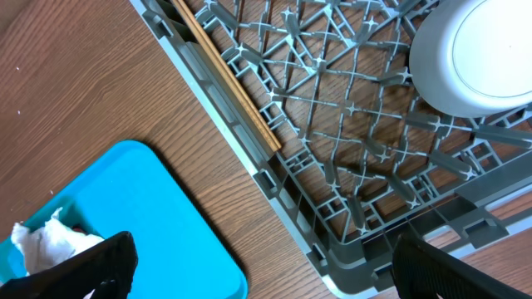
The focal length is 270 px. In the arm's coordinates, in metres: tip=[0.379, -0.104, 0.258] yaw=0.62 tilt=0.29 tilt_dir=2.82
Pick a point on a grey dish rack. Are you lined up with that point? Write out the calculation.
Grey dish rack: pixel (347, 250)
Going straight down, the gripper lands at: (299, 137)
Error right in the image ≈ 0.065 m
Error up in the image ≈ -0.135 m
Image right, in the arm's axes = (cos(yaw), sin(yaw)) = (cos(0.62), sin(0.62)) = (0.814, 0.581)
Image up, in the arm's axes = (-sin(yaw), cos(yaw)) = (-0.581, 0.814)
Move = error right × image right + error up × image up = 0.065 × (0.814, 0.581) + (-0.135) × (-0.581, 0.814) = (0.131, -0.072) m
Goal = tip + move = (0.379, -0.104) + (0.131, -0.072) = (0.510, -0.176) m
Distance to move = √(0.131² + (-0.072)²) = 0.149 m
Lined up (within 0.02 m)? 0.149 ≥ 0.02, so no
